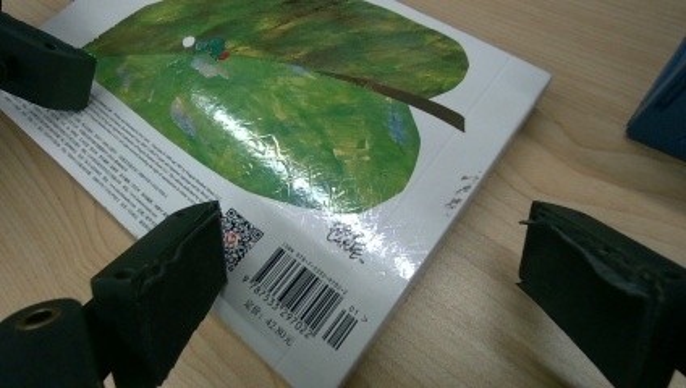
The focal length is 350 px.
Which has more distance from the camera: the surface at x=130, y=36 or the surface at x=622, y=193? the surface at x=130, y=36
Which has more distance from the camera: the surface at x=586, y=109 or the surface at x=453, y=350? the surface at x=586, y=109
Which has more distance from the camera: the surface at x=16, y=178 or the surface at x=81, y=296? the surface at x=16, y=178
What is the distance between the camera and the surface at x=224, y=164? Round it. approx. 10 cm
